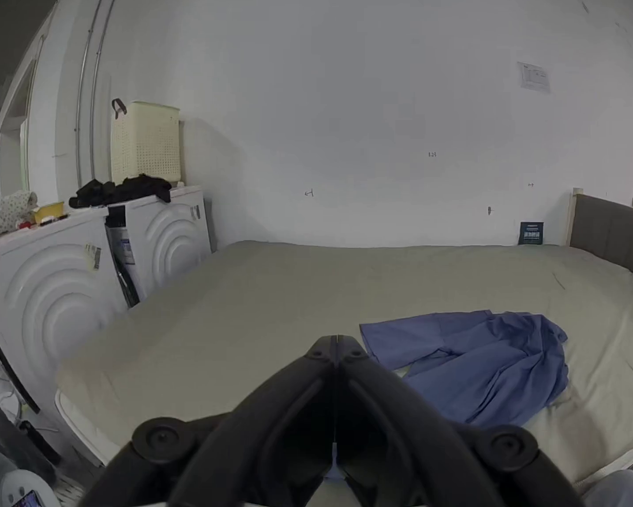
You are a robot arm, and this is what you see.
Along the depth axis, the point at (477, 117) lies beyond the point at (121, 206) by 19 centimetres.
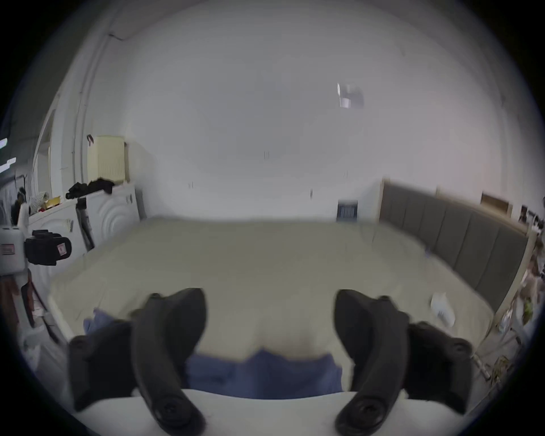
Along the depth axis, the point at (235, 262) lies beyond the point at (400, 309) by 31 centimetres.
